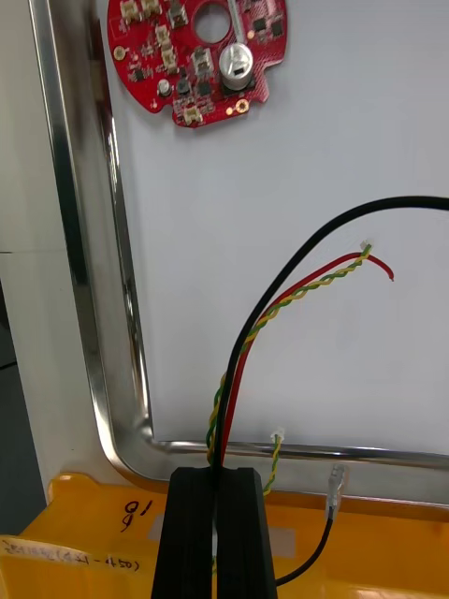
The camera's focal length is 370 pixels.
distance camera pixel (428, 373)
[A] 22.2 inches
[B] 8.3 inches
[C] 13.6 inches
B
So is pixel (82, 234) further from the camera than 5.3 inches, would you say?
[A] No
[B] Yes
B
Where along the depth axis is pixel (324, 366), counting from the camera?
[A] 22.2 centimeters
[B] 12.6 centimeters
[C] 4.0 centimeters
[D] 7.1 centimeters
A
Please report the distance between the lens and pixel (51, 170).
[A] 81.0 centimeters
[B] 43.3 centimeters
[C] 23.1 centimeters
C
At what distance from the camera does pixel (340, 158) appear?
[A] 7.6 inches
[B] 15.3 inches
A
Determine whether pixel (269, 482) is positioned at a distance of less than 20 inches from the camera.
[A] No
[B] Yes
B
